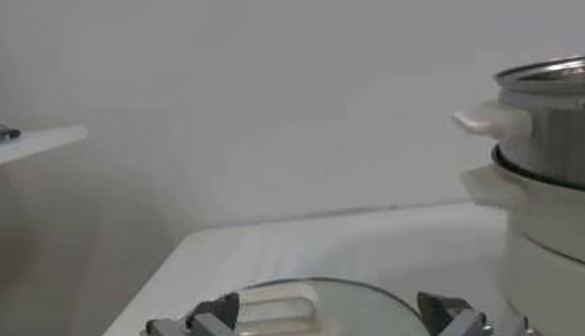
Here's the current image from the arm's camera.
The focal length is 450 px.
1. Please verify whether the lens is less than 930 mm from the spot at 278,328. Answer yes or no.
yes
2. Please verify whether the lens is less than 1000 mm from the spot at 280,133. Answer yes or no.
yes
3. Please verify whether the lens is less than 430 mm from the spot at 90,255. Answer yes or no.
no
